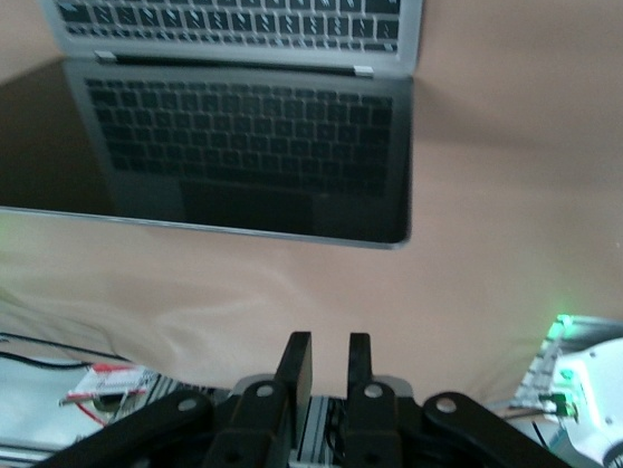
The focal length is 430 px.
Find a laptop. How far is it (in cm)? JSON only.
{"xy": [284, 143], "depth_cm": 26.2}
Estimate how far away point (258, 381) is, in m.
0.126
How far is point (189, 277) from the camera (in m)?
0.543
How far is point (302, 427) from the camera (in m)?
0.146
